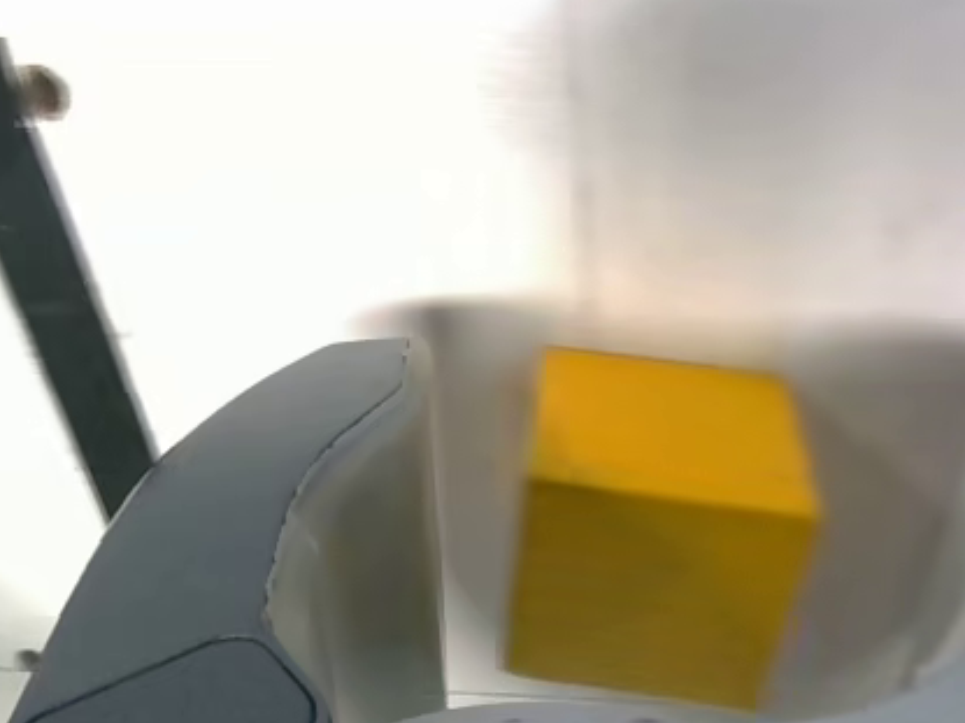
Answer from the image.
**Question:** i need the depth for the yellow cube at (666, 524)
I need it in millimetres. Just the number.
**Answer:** 126

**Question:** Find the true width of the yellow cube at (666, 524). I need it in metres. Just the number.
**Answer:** 0.040

